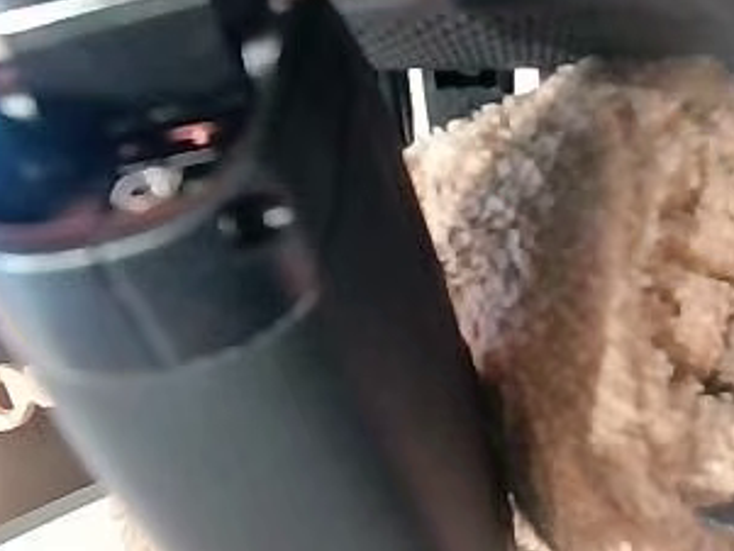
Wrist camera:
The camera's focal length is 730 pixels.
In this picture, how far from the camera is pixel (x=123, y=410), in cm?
7.1 cm
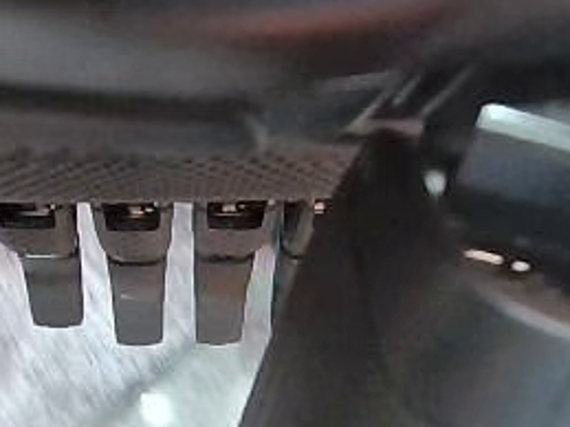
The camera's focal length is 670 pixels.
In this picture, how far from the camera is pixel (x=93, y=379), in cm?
63.5 cm
